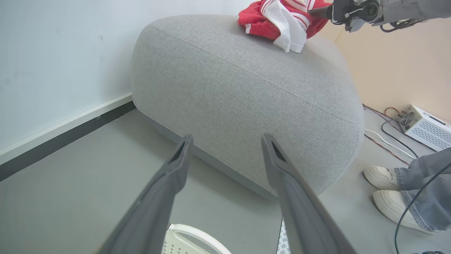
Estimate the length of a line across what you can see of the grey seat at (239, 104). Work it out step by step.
Actual size ≈ 49.5 cm
Edge pixels: (132, 80), (362, 132)
Size in the image = sqrt((362 - 132)^2 + (132 - 80)^2) = 236 px
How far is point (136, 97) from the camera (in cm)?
43.2
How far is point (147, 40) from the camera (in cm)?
36.7
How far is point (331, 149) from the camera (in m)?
0.295
